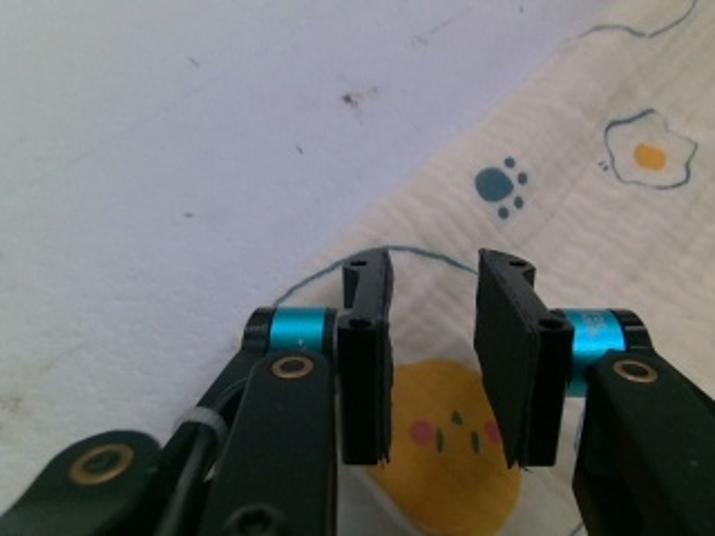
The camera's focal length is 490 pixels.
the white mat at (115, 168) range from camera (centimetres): 15.0
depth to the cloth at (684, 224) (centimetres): 12.8
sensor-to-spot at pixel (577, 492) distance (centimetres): 7.0
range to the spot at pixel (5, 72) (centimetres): 17.1
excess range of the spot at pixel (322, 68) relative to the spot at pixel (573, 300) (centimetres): 6.3
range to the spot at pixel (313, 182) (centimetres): 14.7
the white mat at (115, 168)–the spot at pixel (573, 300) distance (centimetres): 13.5
